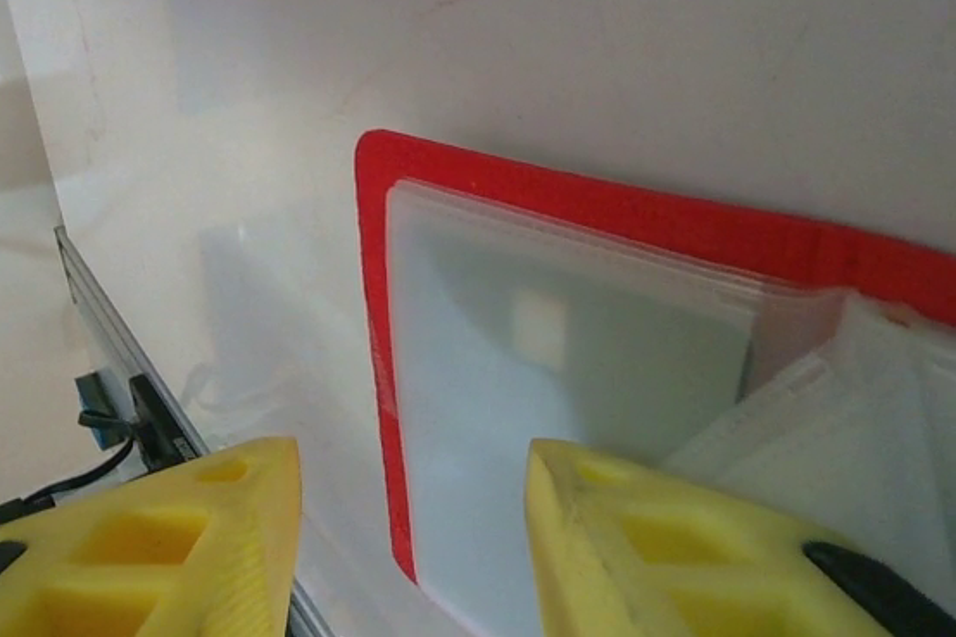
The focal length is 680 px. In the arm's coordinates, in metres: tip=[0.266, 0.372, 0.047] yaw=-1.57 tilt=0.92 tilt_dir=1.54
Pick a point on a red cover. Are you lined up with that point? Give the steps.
Red cover: pixel (786, 247)
Spot straight below the gripper: (564, 383)
Offset right in the picture ≈ 0.027 m
Offset up in the picture ≈ 0.036 m
Picture right, in the arm's axes = (cos(yaw), sin(yaw)) = (cos(-1.57), sin(-1.57)) = (0.001, -1.000)
Picture up, in the arm's axes = (-sin(yaw), cos(yaw)) = (1.000, 0.001)
Move = offset right * picture right + offset up * picture up = 0.027 * (0.001, -1.000) + 0.036 * (1.000, 0.001) = (0.036, -0.027) m
Target = tip + move = (0.266, 0.372) + (0.036, -0.027) = (0.302, 0.345) m
Length of the move = sqrt(0.036^2 + (-0.027)^2) = 0.045 m
Lined up (within 0.02 m)? 0.045 >= 0.02, so no
